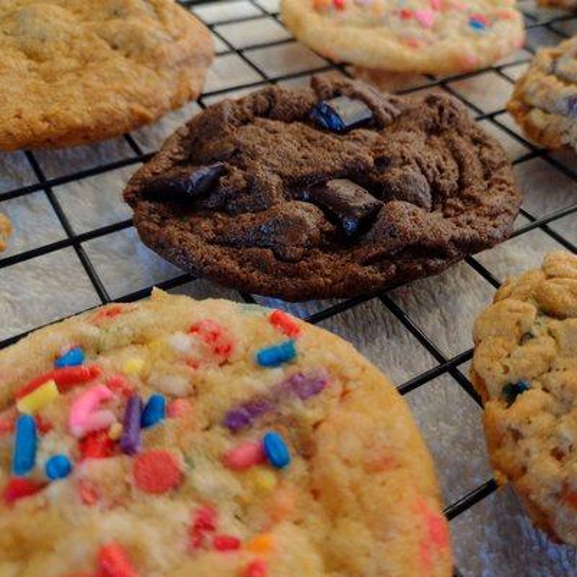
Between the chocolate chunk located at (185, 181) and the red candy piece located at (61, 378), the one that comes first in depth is the red candy piece.
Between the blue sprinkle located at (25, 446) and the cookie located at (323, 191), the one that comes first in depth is the blue sprinkle.
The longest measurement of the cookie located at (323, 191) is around 7.6 centimeters.
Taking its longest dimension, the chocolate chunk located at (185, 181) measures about 1.6 centimeters.
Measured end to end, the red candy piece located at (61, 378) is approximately 1.4 centimeters.
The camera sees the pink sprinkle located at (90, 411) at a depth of 18.5 centimeters.
